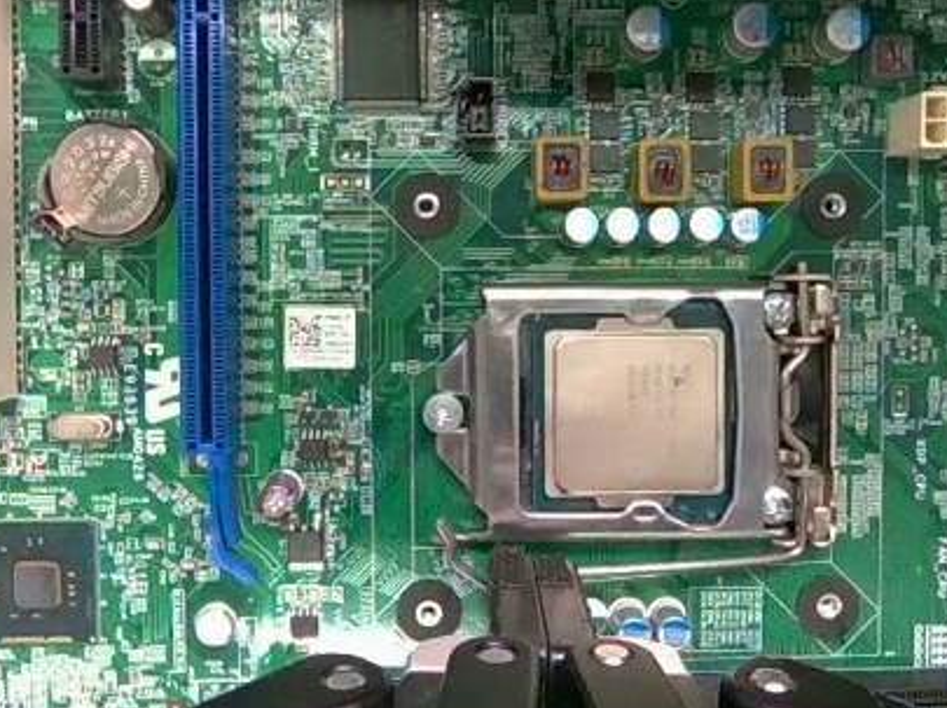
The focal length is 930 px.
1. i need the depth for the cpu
Somewhere near 16.7 centimeters.
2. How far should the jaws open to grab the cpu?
3.2 centimeters or so.
